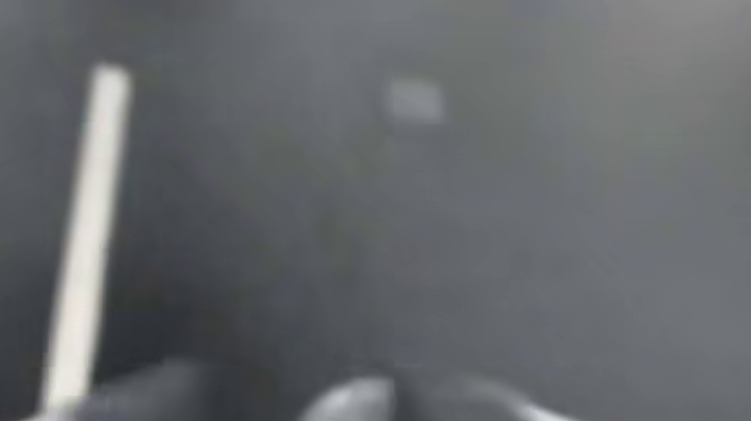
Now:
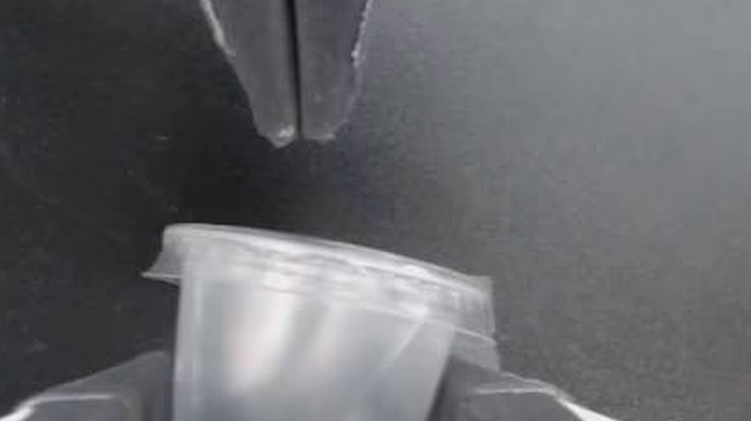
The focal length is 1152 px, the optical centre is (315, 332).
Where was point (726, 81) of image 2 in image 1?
[609, 399]
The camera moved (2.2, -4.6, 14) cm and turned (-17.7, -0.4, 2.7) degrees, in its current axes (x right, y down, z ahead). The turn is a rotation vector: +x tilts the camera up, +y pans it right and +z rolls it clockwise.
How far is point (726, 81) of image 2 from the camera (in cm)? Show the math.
In image 1: (609, 399)
Lens distortion: small
Corrected for the turn = (609, 399) rotated by (17.7, 0.4, -2.7) degrees = (622, 22)
Parallax in x = 622 − 726 = -104 px
Pixels from centre = 622 − 315 = 307 px
Depth = (focal length × move right − pixels from centre × move ahead) ÷ parallax = (1152 × 2.2 − 307 × 14) ÷ (-104) = (2534.4 − 4298) ÷ (-104) = -1763.6 ÷ (-104) = 17.0 cm
